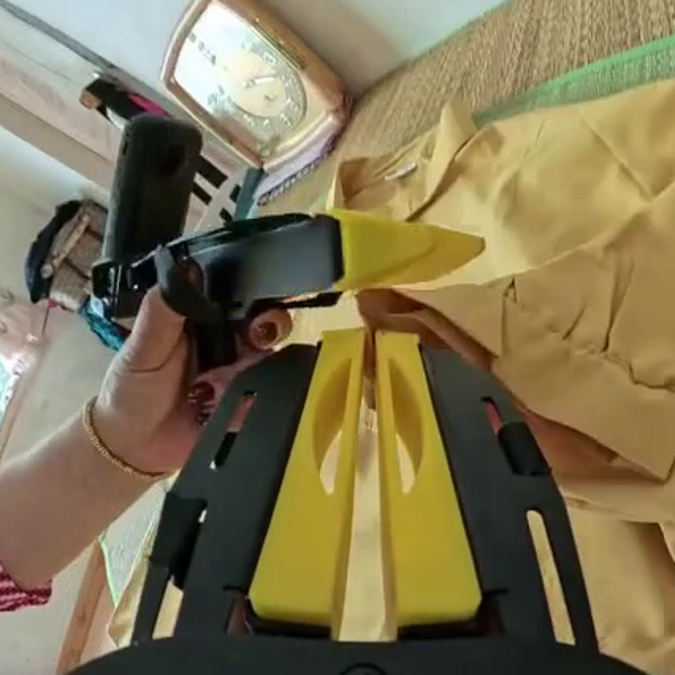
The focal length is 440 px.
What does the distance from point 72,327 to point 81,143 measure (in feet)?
4.244

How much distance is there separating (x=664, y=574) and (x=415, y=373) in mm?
137

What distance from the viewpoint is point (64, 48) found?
92.8 cm

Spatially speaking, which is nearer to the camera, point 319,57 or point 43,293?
point 319,57

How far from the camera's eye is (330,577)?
0.062 m

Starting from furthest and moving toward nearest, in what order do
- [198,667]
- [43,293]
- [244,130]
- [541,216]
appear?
[43,293] → [244,130] → [541,216] → [198,667]

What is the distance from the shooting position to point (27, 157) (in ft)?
5.864

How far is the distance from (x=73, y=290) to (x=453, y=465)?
2.256 m

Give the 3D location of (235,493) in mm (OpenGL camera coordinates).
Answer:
(-18, -27, -74)

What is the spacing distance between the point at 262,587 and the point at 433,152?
42.8 centimetres

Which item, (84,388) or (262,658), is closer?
(262,658)

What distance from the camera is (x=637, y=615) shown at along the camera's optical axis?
0.126 m

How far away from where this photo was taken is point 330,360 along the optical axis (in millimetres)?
107

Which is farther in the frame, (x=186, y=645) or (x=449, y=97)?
(x=449, y=97)

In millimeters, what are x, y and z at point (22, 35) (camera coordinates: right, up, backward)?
(-922, 866, -922)

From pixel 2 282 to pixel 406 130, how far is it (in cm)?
275.8

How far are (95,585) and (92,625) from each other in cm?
29.9

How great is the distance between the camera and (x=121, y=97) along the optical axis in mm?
1024

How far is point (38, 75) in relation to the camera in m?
1.141

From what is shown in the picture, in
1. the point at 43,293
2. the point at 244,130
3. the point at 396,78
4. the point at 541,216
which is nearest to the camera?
the point at 541,216

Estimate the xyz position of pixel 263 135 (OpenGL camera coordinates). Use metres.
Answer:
(-0.170, 0.453, -0.937)

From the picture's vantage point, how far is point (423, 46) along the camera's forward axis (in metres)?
0.637

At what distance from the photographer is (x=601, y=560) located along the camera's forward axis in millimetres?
152
